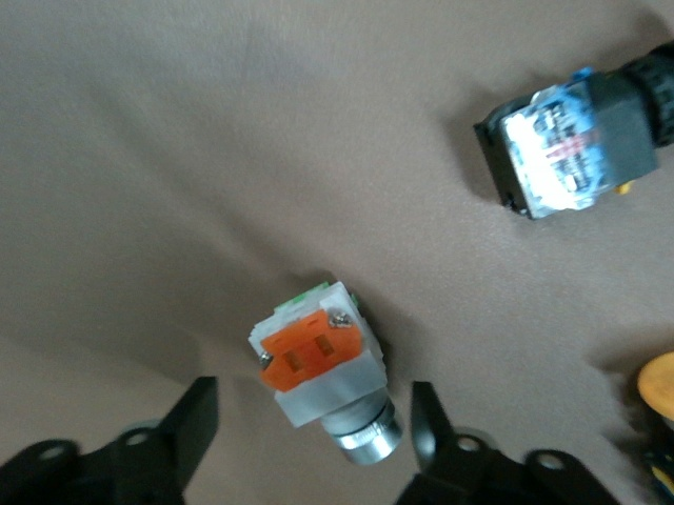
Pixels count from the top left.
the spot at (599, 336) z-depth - 158 mm
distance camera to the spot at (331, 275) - 152 mm
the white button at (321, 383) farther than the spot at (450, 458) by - 26 mm
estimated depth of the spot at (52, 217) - 147 mm
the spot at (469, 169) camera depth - 142 mm
